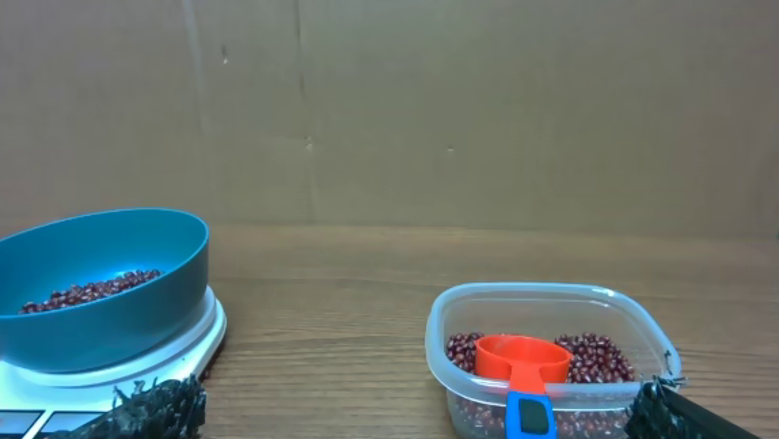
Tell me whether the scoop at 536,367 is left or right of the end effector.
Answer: right
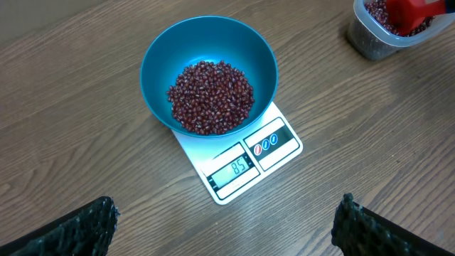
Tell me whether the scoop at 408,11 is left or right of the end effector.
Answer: right
